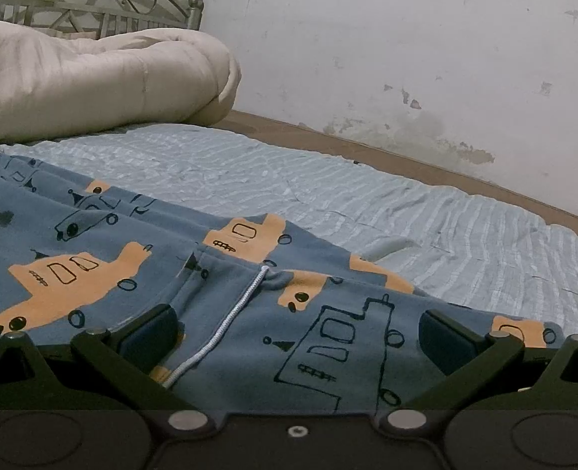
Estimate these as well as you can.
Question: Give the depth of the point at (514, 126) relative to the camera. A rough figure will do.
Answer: roughly 111 cm

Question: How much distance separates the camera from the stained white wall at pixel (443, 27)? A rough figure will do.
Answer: roughly 114 cm

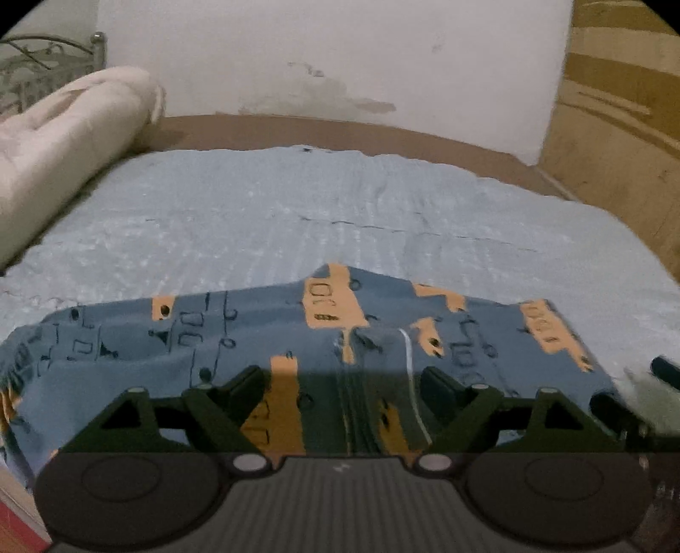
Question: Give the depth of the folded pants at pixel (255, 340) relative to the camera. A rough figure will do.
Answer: roughly 19 cm

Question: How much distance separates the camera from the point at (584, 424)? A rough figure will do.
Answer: roughly 7 cm

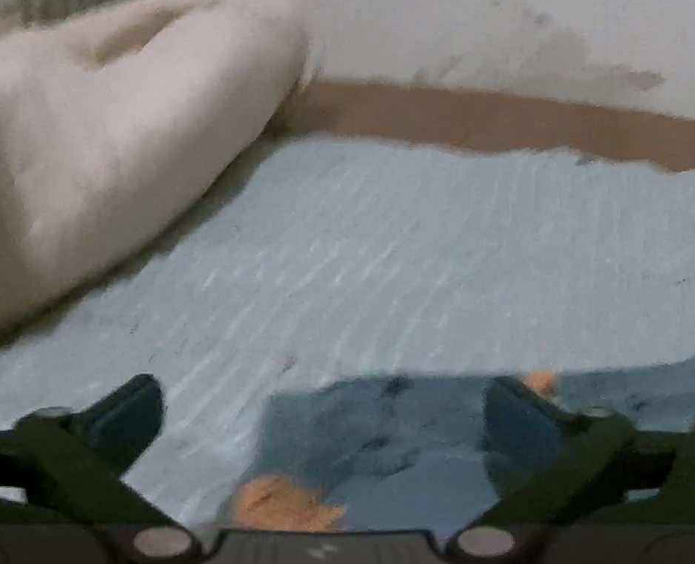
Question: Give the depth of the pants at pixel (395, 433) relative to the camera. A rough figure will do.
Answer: roughly 21 cm

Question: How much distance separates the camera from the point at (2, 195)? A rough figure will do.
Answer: roughly 30 cm

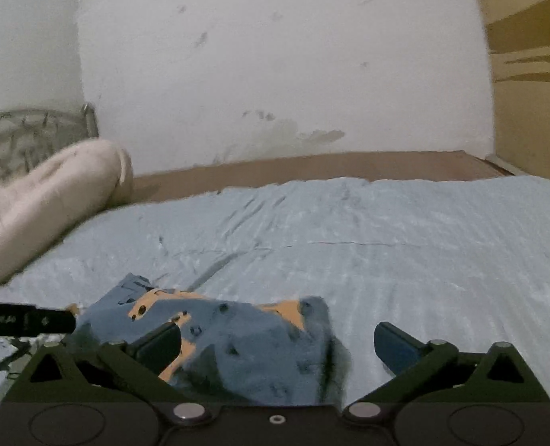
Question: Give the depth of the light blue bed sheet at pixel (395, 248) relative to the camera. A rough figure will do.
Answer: roughly 31 cm

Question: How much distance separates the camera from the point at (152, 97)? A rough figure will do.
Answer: roughly 149 cm

